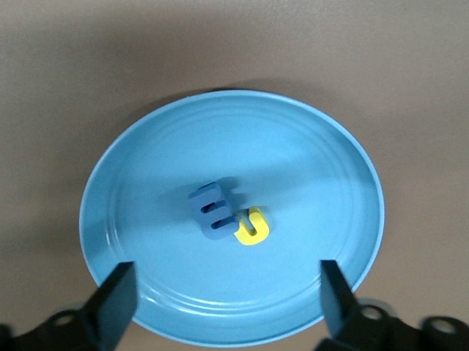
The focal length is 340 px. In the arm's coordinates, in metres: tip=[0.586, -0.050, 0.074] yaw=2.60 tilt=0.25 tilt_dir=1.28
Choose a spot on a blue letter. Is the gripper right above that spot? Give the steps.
Blue letter: pixel (212, 210)
Going straight down, the gripper lands at: (227, 199)
Error right in the image ≈ -0.009 m
Error up in the image ≈ -0.006 m
Image right, in the arm's axes = (cos(yaw), sin(yaw)) = (cos(2.60), sin(2.60)) = (-0.857, 0.516)
Image up, in the arm's axes = (-sin(yaw), cos(yaw)) = (-0.516, -0.857)
Move = error right × image right + error up × image up = -0.009 × (-0.857, 0.516) + (-0.006) × (-0.516, -0.857) = (0.011, 0.000) m
New position = tip + move = (0.586, -0.050) + (0.011, 0.000) = (0.597, -0.050) m
Length of the move = √(0.011² + 0.000²) = 0.011 m
Lined up (within 0.02 m)? 0.011 < 0.02, so yes
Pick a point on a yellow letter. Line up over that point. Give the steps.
Yellow letter: pixel (251, 227)
Going straight down, the gripper lands at: (227, 199)
Error right in the image ≈ 0.016 m
Error up in the image ≈ -0.027 m
Image right, in the arm's axes = (cos(yaw), sin(yaw)) = (cos(2.60), sin(2.60)) = (-0.857, 0.516)
Image up, in the arm's axes = (-sin(yaw), cos(yaw)) = (-0.516, -0.857)
Move = error right × image right + error up × image up = 0.016 × (-0.857, 0.516) + (-0.027) × (-0.516, -0.857) = (0.000, 0.031) m
New position = tip + move = (0.586, -0.050) + (0.000, 0.031) = (0.586, -0.019) m
Length of the move = √(0.000² + 0.031²) = 0.031 m
Lined up already (within 0.02 m)? 0.031 ≥ 0.02, so no
